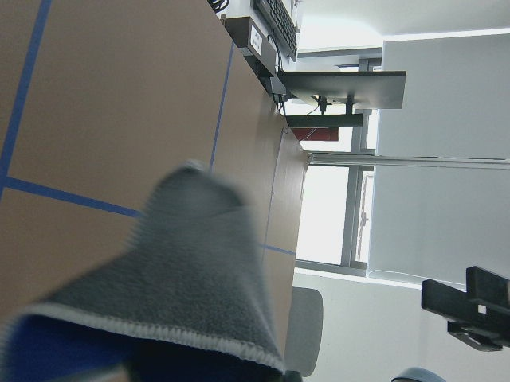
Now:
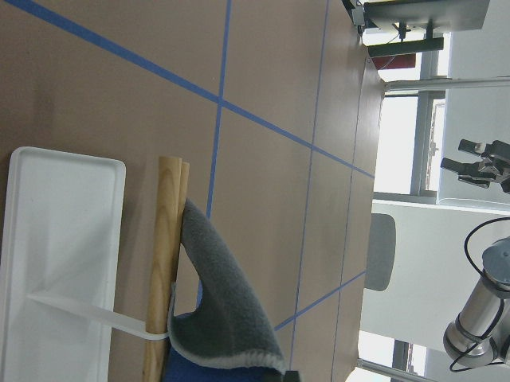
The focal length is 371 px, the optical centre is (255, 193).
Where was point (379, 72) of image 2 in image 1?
[301, 143]
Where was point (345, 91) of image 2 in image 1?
[254, 163]
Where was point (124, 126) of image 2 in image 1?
out of view
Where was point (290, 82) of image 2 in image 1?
[163, 152]
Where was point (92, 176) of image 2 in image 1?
out of view
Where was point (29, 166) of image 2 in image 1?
out of view
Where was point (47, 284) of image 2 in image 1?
out of view
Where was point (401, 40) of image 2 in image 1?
[321, 112]
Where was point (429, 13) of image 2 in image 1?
[347, 88]
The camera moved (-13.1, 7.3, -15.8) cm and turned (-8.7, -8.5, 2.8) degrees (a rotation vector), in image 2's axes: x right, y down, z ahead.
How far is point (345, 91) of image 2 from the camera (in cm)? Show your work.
Same point in image 1: (254, 163)
Lens distortion: small
With the camera's turn undone = (254, 163) rotated by (8.7, 8.5, -2.8) degrees = (307, 103)
Shift in x = 307 - 345 = -38 px
Pixels from centre = 307 - 255 = 52 px
Depth = (focal length × move right - pixels from centre × move ahead) / shift = (371 × (-13.1) - 52 × (-15.8)) / (-38) = (-4860.1 - (-821.6)) / (-38) = -4038.5 / (-38) = 106.3 cm
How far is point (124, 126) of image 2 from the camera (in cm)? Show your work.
Same point in image 1: out of view, so can't triangulate
Depth ≈ 37.7 cm
